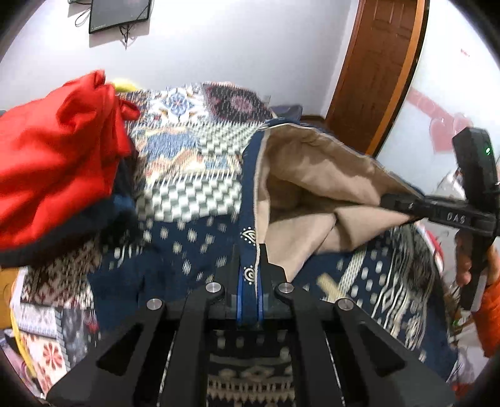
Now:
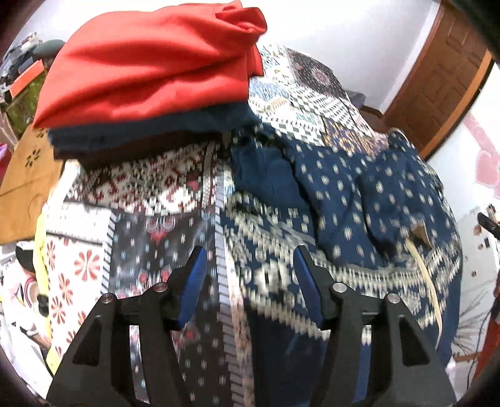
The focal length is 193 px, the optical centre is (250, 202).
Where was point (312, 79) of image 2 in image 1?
[231, 110]
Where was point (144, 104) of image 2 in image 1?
[32, 225]
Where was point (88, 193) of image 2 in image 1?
[34, 293]
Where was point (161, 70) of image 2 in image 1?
[30, 193]
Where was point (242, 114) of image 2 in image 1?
[111, 208]
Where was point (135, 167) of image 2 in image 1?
[64, 263]
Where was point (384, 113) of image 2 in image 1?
[325, 117]
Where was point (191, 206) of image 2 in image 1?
hidden
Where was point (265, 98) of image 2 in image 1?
[169, 156]
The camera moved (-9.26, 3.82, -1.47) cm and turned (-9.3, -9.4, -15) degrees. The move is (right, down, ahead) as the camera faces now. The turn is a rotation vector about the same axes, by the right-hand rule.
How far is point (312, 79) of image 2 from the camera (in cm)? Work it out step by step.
In image 1: (231, 110)
Lens distortion: too large to triangulate
Estimated depth ≈ 54.8 cm
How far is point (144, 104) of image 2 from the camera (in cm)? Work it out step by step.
In image 1: (32, 225)
Lens distortion: too large to triangulate
Estimated depth ≈ 13.0 cm
